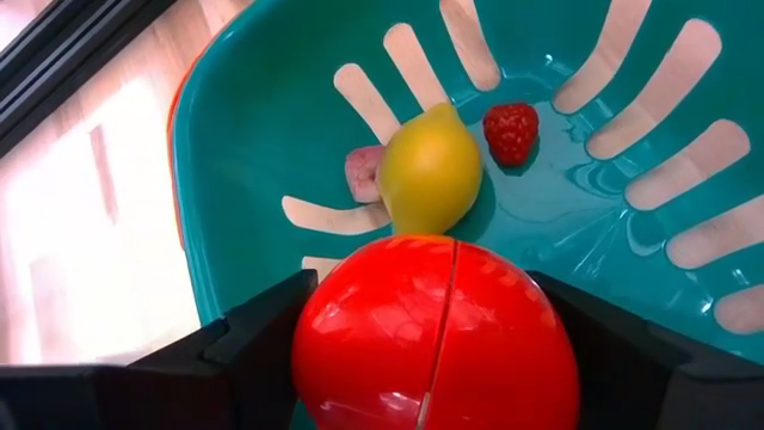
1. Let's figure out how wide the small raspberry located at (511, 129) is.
21 millimeters
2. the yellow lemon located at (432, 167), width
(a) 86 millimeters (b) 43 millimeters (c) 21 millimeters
b
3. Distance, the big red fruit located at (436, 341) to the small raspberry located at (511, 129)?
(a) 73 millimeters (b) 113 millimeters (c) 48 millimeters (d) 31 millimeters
b
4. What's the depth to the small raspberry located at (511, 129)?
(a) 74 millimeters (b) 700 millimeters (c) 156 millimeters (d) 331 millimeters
c
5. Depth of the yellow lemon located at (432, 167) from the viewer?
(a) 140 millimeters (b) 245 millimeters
a
